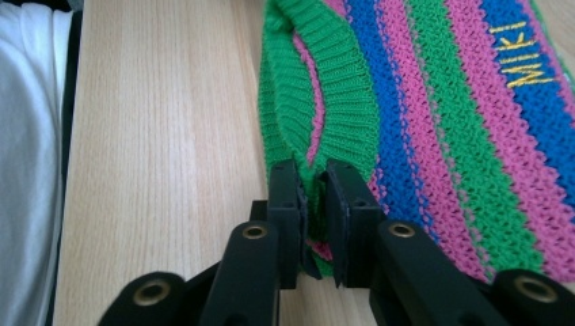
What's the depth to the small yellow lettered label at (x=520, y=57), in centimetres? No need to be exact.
13 cm
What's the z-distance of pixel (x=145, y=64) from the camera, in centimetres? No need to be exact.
15 cm
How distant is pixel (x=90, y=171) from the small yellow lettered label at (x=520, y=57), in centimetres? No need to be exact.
20 cm
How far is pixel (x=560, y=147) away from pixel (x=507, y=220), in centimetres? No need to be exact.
3 cm
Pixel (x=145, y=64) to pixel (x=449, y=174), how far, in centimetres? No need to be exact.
15 cm
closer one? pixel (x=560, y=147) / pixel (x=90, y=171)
pixel (x=560, y=147)
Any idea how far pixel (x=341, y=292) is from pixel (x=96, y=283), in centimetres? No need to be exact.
9 cm
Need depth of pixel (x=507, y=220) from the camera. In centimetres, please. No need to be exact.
9 cm
